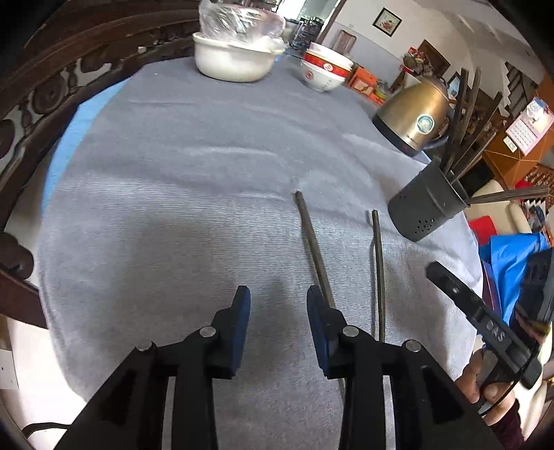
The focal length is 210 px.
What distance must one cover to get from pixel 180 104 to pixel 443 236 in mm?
484

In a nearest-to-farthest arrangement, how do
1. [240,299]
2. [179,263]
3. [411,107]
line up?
[240,299] → [179,263] → [411,107]

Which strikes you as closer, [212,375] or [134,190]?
[212,375]

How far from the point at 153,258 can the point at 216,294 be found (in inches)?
2.08

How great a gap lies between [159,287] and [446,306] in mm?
346

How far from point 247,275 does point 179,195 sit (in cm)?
8.9

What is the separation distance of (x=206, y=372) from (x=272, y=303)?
9.4cm

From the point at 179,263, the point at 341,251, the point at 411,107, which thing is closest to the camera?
the point at 179,263

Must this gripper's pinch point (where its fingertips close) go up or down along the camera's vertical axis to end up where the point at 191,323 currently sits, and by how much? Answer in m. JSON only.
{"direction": "down", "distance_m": 0.021}

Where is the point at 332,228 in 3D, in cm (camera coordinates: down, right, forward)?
(-0.9, 5.6, 20.6)

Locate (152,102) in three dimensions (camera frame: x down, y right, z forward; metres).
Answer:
(-0.187, -0.171, 0.212)

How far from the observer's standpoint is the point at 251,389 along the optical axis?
11.2 cm

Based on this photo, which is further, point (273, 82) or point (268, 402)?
point (273, 82)

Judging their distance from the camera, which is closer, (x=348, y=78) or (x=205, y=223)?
(x=205, y=223)

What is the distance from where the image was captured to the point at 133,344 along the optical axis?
9.9cm

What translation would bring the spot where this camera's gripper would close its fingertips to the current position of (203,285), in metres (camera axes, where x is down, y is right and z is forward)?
(-0.002, -0.050, 0.008)

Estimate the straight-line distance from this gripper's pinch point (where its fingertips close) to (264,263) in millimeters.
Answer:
37

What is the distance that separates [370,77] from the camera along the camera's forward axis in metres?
2.79

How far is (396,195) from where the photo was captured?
0.25m

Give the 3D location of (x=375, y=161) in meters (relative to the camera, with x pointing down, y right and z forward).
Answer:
(-0.131, 0.170, 0.321)

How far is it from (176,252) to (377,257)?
19.3 centimetres

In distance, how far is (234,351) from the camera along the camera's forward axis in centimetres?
7.1

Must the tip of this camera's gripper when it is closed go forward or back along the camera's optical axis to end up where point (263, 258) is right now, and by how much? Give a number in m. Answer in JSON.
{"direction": "forward", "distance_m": 0.034}

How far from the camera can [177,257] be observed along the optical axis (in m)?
0.14

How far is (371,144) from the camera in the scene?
0.36 m

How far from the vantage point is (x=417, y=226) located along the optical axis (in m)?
0.23

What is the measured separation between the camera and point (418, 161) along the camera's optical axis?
1.437 ft
